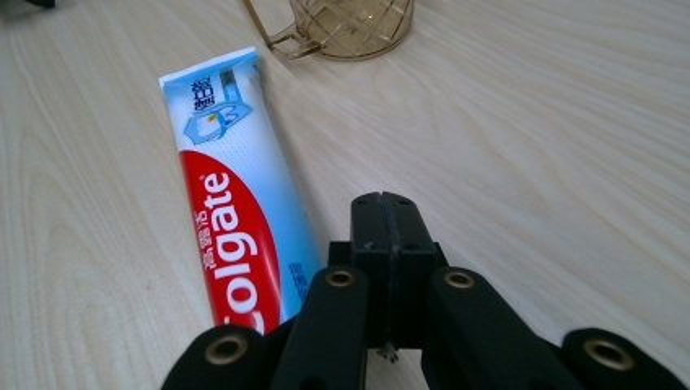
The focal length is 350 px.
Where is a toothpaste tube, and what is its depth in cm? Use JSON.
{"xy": [257, 246], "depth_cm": 12.9}
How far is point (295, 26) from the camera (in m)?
0.211
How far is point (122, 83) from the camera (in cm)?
22.4
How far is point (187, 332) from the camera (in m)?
0.135
